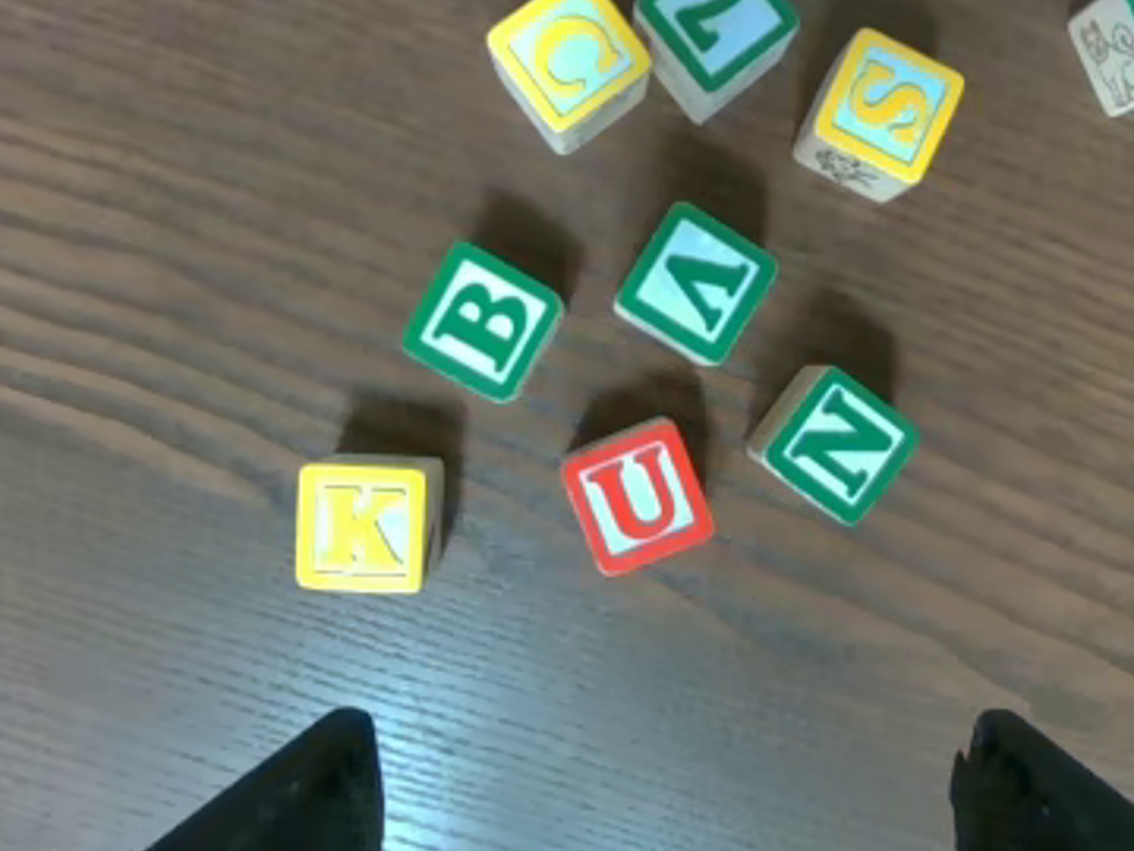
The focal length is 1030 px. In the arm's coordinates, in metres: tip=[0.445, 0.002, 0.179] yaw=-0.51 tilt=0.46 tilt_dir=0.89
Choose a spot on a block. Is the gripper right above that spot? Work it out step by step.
Block: pixel (568, 48)
Spot straight below the gripper: (603, 543)
Gap right in the picture: about -0.009 m
Gap up in the picture: about 0.119 m
Picture right, in the arm's axes = (cos(yaw), sin(yaw)) = (cos(-0.51), sin(-0.51)) = (0.873, -0.488)
Picture up, in the arm's axes = (-sin(yaw), cos(yaw)) = (0.488, 0.873)
Move = gap right * picture right + gap up * picture up = -0.009 * (0.873, -0.488) + 0.119 * (0.488, 0.873) = (0.050, 0.108) m
Goal = tip + move = (0.445, 0.002) + (0.050, 0.108) = (0.495, 0.110) m
Length of the move = sqrt(0.050^2 + 0.108^2) = 0.119 m
Lined up (within 0.02 m)? 0.119 >= 0.02, so no
